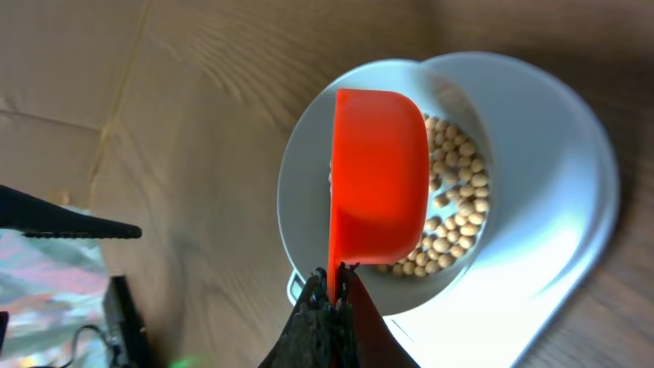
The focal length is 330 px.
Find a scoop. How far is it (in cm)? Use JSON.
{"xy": [380, 153], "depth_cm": 9.4}
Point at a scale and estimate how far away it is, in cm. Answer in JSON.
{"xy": [475, 325], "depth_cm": 17.1}
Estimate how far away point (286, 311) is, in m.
0.297
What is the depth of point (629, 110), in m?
0.158
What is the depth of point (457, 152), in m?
0.164
